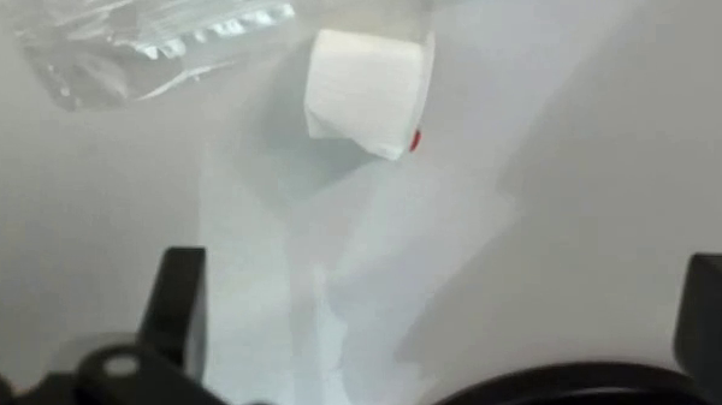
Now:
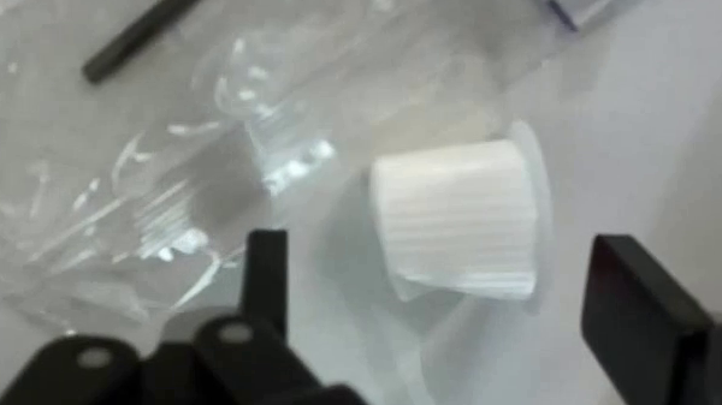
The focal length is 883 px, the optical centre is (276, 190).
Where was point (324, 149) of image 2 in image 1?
[287, 10]
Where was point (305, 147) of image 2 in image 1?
[273, 4]
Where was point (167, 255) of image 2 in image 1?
[153, 54]
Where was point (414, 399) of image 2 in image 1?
[303, 233]
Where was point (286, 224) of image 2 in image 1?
[245, 60]
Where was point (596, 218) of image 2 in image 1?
[472, 132]
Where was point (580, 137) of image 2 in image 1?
[475, 64]
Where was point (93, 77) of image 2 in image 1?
out of view
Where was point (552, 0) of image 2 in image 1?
out of view
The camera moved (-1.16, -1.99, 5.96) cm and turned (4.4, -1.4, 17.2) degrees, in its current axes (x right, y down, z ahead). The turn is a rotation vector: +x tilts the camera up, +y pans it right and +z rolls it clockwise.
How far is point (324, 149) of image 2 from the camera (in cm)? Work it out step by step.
Same point in image 1: (287, 10)
Lens distortion: small
Without the rotation = (287, 10) rotated by (-4.4, 1.4, -17.2) degrees = (265, 80)
Shift in y = 80 - 149 = -69 px
Pixels from centre = 80 - 190 = -110 px
Depth = (focal length × move down - pixels from centre × move ahead) / shift = (883 × (-1.99) - (-110) × 5.96) / (-69) = (-1757.17 - (-655.6)) / (-69) = -1101.57 / (-69) = 16.0 cm
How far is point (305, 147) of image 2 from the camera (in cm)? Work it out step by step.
Same point in image 1: (273, 4)
Lens distortion: small
Without the rotation = (273, 4) rotated by (-4.4, 1.4, -17.2) degrees = (250, 79)
Shift in y = 79 - 147 = -68 px
Pixels from centre = 79 - 190 = -111 px
Depth = (focal length × move down - pixels from centre × move ahead) / shift = (883 × (-1.99) - (-111) × 5.96) / (-68) = (-1757.17 - (-661.56)) / (-68) = -1095.61 / (-68) = 16.1 cm
